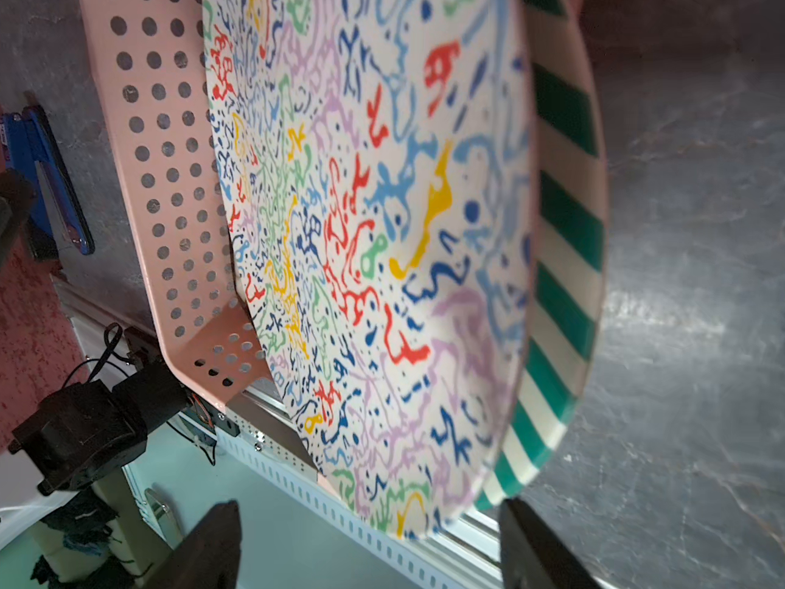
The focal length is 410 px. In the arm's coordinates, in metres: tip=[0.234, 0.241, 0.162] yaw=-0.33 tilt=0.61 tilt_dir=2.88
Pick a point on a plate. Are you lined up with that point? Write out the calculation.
Plate: pixel (372, 79)
Where the gripper would land if lowered straight down: (426, 439)
Error right in the image ≈ -0.036 m
Error up in the image ≈ 0.085 m
Image right, in the arm's axes = (cos(yaw), sin(yaw)) = (cos(-0.33), sin(-0.33)) = (0.946, -0.324)
Image up, in the arm's axes = (-sin(yaw), cos(yaw)) = (0.324, 0.946)
Move = error right × image right + error up × image up = -0.036 × (0.946, -0.324) + 0.085 × (0.324, 0.946) = (-0.007, 0.092) m
New position = tip + move = (0.234, 0.241) + (-0.007, 0.092) = (0.227, 0.333) m
Distance to move = √((-0.007)² + 0.092²) = 0.092 m
Lined up (within 0.02 m)? 0.092 ≥ 0.02, so no
